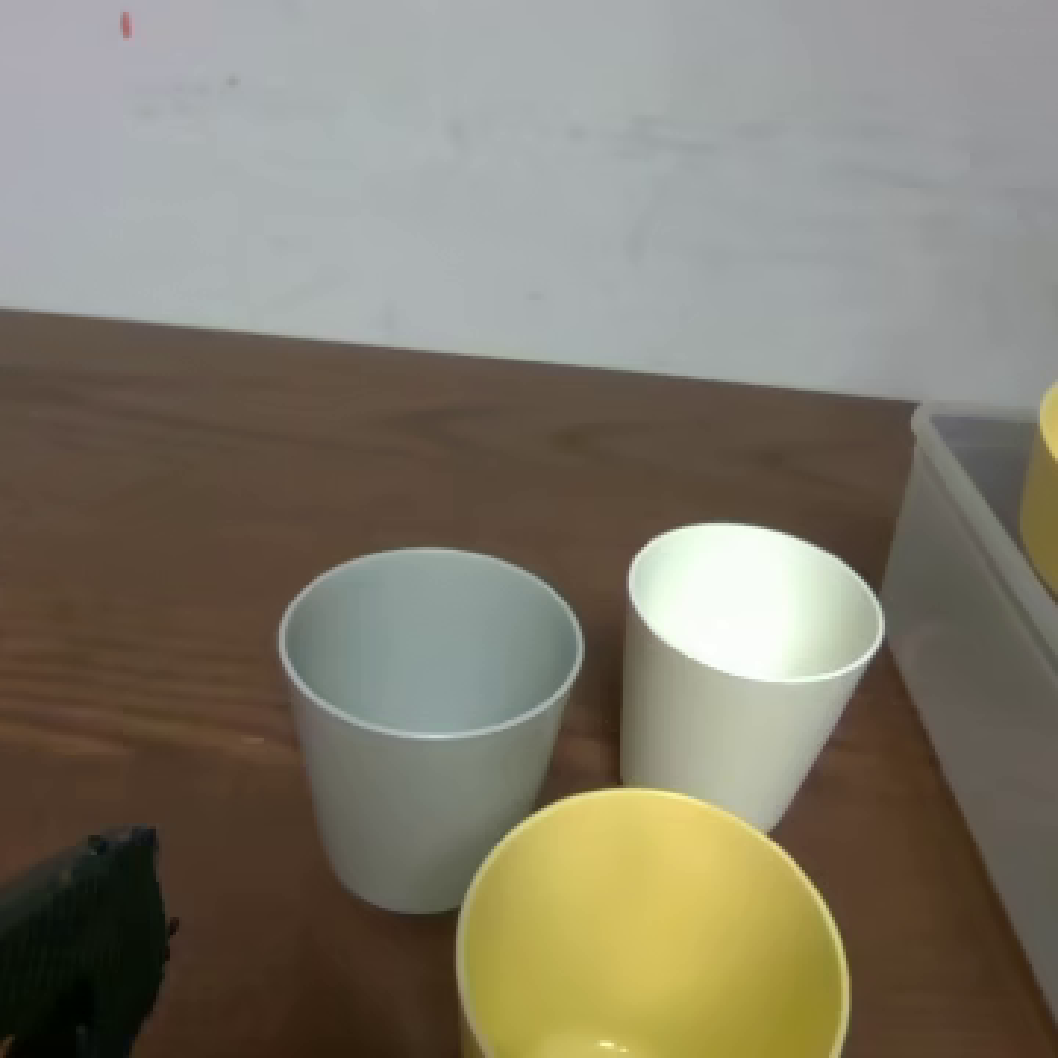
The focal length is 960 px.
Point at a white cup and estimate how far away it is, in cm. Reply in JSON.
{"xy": [753, 621], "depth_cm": 32.2}
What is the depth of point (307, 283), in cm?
57.1
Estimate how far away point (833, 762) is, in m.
0.348
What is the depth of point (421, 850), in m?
0.250
